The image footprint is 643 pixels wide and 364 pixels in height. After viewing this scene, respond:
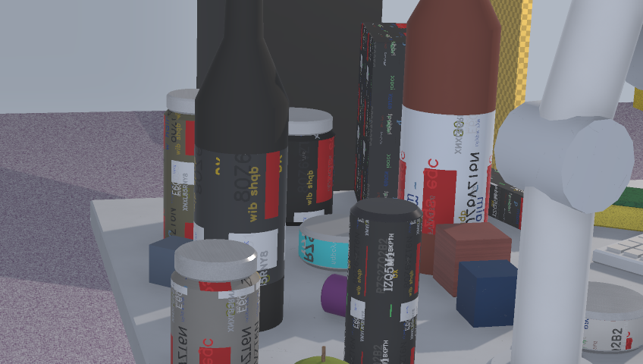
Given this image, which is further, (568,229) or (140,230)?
(140,230)

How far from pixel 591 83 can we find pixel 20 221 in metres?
3.14

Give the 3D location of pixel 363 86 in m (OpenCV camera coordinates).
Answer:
(0.046, -0.106, 1.355)

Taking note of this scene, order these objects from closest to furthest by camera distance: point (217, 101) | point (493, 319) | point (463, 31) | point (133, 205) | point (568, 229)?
point (568, 229) < point (217, 101) < point (493, 319) < point (463, 31) < point (133, 205)

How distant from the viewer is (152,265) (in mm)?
1106

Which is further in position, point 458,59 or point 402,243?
point 458,59

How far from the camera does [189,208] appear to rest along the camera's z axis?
1.18 m

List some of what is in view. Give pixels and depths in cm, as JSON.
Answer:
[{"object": "jar", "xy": [214, 303], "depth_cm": 86.9}]

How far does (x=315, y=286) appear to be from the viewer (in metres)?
1.12

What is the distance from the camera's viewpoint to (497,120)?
3575 mm

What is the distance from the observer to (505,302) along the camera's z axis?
1.03 metres

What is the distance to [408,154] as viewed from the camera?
115.2cm

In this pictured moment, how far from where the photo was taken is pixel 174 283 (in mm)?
882

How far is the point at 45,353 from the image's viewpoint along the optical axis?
9.004 feet

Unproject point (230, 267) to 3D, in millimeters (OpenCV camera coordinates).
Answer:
(-65, 60, 867)

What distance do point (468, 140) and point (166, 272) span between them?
30.0cm

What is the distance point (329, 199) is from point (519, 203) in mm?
203

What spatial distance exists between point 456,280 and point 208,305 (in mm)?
306
